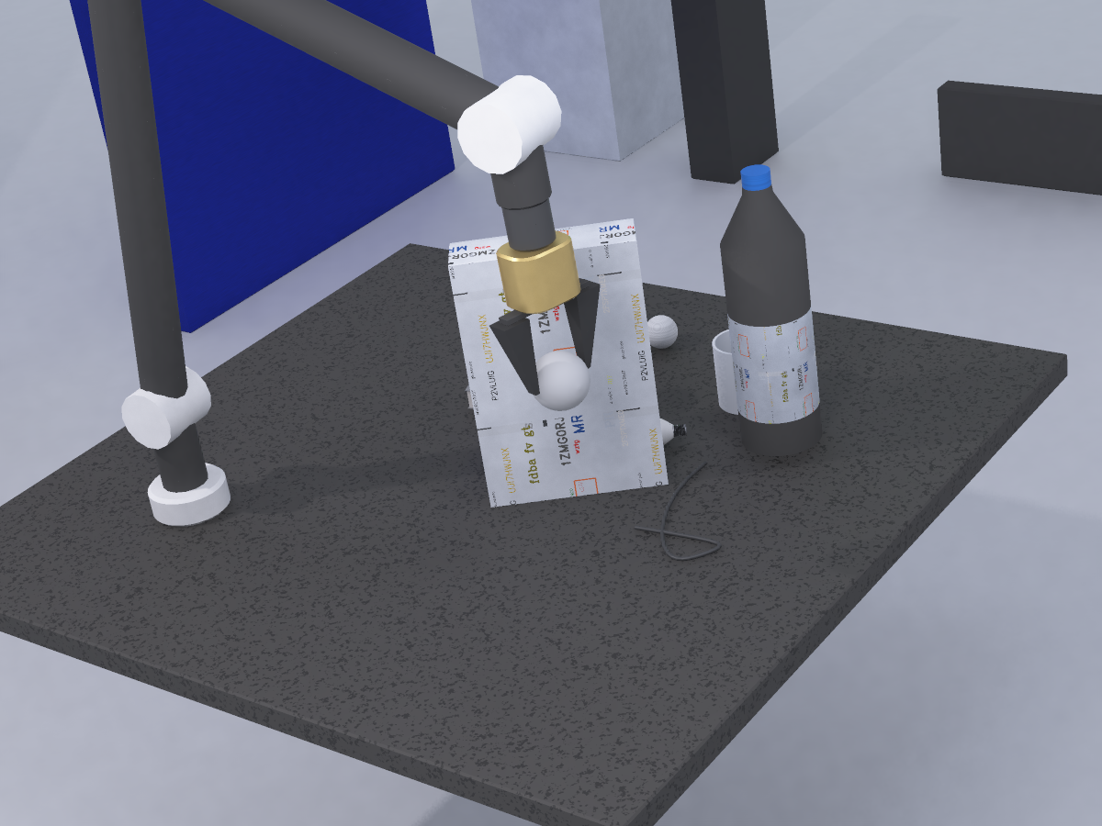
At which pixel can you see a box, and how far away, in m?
(616, 398), 2.149 m

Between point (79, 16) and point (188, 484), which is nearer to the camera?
point (188, 484)

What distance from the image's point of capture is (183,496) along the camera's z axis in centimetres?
225.0

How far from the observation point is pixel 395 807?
2796mm

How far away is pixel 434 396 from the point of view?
2453 mm

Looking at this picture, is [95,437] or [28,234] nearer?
[95,437]

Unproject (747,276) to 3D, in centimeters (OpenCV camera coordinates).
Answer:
(20.1, -13.9, 212.5)

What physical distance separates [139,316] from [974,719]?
1.287 m

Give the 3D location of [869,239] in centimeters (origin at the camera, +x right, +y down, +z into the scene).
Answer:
(64.1, -34.9, 418.4)

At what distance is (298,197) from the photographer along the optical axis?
4.427 metres

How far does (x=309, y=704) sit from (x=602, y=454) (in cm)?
43.5

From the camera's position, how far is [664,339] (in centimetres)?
245.8

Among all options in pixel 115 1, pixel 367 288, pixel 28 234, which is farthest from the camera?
pixel 28 234

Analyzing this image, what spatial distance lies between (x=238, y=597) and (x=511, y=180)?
56.5 centimetres

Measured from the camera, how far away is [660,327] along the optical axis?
8.060 ft

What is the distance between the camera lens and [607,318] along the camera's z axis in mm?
2105

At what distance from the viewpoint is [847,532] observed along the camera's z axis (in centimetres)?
206.8

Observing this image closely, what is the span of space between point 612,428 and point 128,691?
4.130ft
